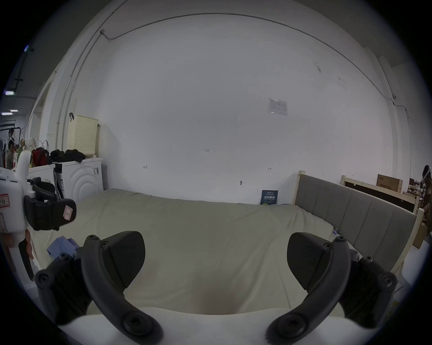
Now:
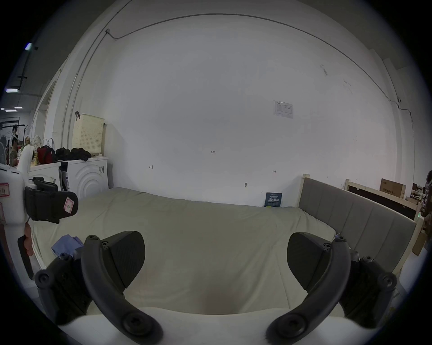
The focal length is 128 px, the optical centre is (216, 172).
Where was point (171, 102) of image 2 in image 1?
[164, 101]
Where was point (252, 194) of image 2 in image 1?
[247, 192]
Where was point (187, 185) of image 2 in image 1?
[182, 184]
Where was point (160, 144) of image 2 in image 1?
[154, 144]
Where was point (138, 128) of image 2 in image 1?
[132, 128]
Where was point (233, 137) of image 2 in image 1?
[227, 135]
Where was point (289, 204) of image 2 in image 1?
[285, 201]
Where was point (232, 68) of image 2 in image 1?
[225, 66]
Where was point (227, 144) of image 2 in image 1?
[221, 142]
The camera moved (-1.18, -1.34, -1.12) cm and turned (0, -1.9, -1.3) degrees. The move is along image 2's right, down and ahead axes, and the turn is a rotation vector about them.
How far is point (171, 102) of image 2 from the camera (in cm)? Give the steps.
Match in image 1: (164, 101)
Lens distortion: too large to triangulate
Estimated depth ≈ 115.9 cm
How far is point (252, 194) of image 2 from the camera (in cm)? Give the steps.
Match in image 1: (247, 192)
Lens distortion: small
With the camera's turn undone = (247, 192) rotated by (0, 1.9, 1.3) degrees = (251, 193)
Disparity in x = 251 − 252 = -1 px, too small to triangulate
Estimated depth ≈ 122.7 cm
